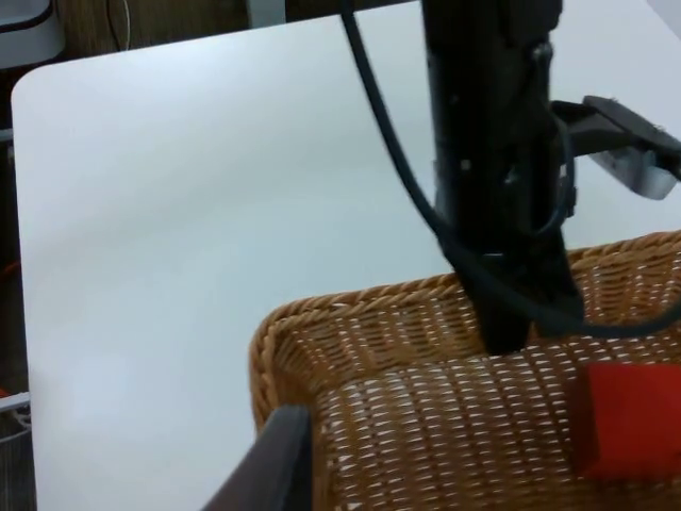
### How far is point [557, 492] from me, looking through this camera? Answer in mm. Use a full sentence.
In camera coordinates, point [557, 492] has a depth of 429 millimetres.

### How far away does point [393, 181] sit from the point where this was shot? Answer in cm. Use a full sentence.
The distance from the camera to point [393, 181] is 58 centimetres.

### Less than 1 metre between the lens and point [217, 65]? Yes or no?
yes

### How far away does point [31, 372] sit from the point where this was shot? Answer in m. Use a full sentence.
Point [31, 372] sits 0.47 metres from the camera.

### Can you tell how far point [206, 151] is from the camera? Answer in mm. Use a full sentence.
In this image, the depth of point [206, 151] is roughly 588 millimetres.

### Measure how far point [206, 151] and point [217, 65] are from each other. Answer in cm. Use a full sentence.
Going straight from point [206, 151] to point [217, 65] covers 11 centimetres.

